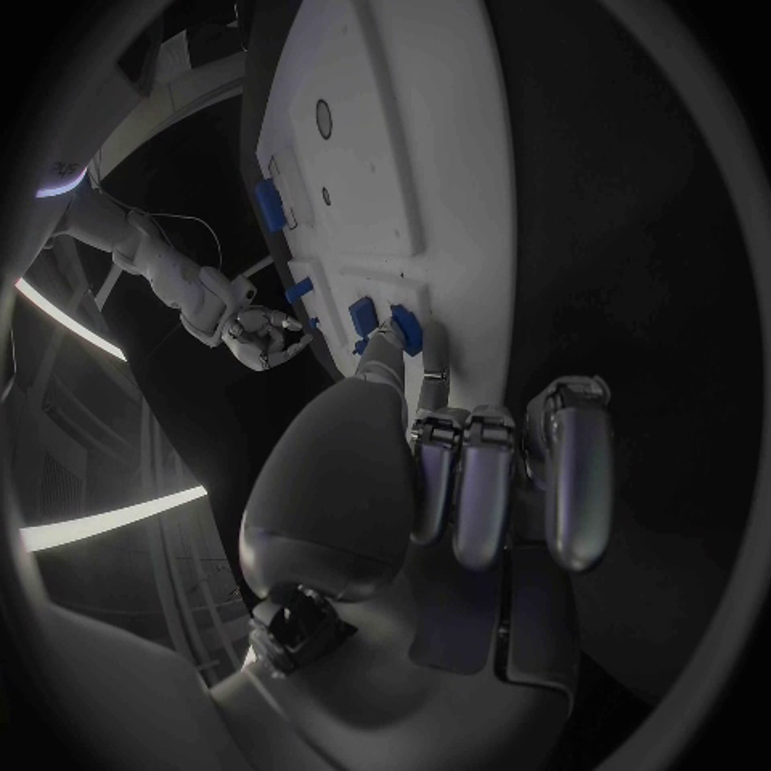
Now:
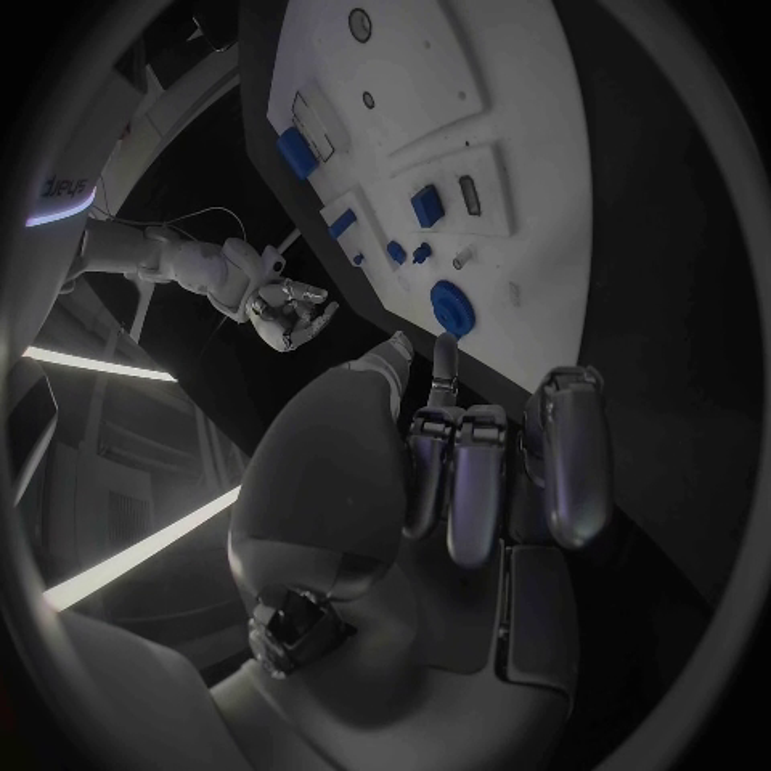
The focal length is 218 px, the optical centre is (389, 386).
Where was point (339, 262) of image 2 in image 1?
[303, 315]
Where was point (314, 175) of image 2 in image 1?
[285, 230]
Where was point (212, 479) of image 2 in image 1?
[148, 477]
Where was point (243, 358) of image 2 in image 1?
[198, 366]
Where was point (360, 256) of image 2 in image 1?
[317, 320]
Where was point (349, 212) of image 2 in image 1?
[308, 281]
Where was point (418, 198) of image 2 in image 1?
[355, 309]
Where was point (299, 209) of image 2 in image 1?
[274, 247]
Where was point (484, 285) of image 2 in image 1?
[411, 395]
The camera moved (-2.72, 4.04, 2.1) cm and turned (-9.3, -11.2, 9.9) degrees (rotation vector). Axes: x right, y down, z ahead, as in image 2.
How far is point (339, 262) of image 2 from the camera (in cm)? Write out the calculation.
Same point in image 1: (303, 315)
Lens distortion: too large to triangulate
Depth ≈ 50.6 cm
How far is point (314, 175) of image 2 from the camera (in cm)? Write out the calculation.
Same point in image 1: (285, 230)
Lens distortion: too large to triangulate
Depth ≈ 27.3 cm
